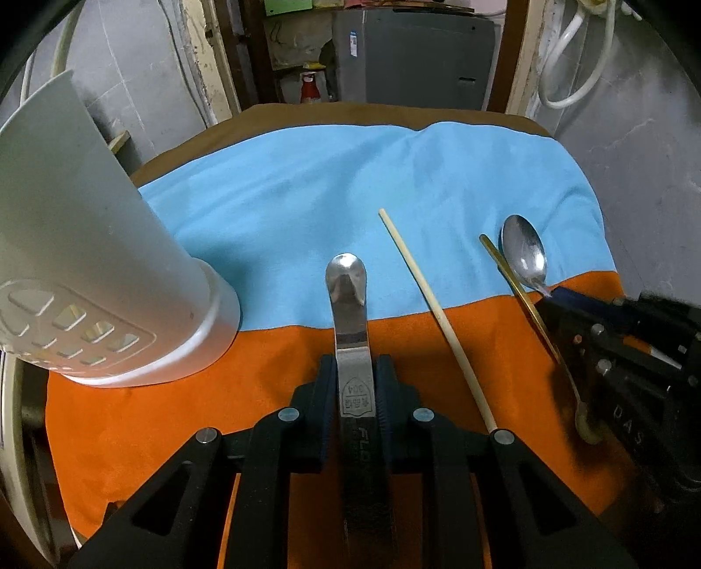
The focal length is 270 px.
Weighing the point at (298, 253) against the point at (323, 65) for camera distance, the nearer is the point at (298, 253).
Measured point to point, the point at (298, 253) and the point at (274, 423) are 9.5 cm apart.
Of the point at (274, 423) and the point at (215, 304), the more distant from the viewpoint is the point at (215, 304).
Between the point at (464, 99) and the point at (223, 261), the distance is 107.4 cm.
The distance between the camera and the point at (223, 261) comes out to 14.1 cm.
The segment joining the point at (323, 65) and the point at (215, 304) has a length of 155.8 cm.
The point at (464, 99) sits 75.6 cm from the camera.
